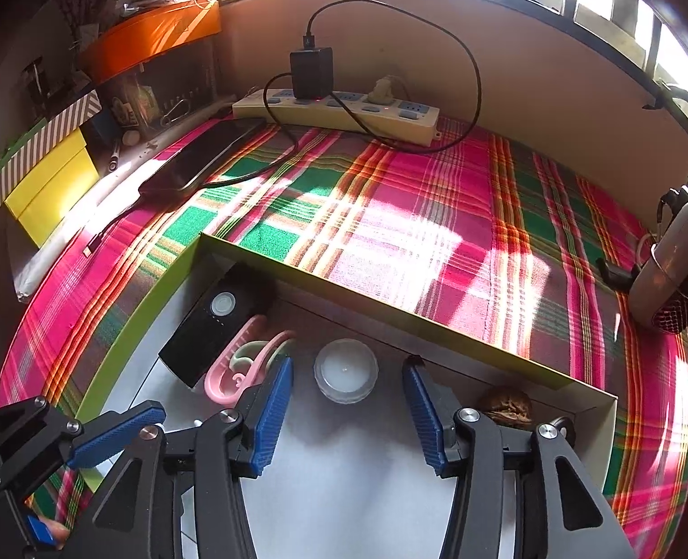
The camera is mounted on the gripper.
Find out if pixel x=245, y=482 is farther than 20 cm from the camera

No.

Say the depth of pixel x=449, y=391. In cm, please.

Around 8.8 cm.

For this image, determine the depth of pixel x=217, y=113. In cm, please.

Looks like 33.9 cm.

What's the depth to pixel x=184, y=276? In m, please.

Roughly 0.133 m.

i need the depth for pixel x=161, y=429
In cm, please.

Approximately 6.3 cm.

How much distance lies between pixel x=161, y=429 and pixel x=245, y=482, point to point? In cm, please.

Roughly 5.8 cm in a straight line.

